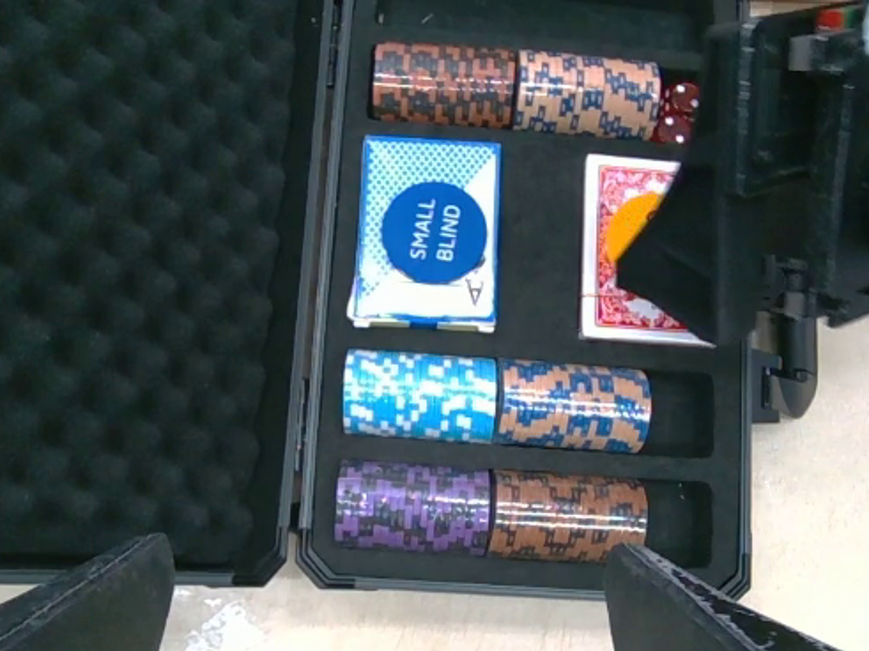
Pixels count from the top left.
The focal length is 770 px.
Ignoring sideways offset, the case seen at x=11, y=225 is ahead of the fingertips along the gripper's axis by 0.16 m.
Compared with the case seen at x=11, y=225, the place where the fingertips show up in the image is lower.
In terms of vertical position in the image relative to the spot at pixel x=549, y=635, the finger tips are further up.
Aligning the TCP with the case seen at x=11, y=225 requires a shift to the left.
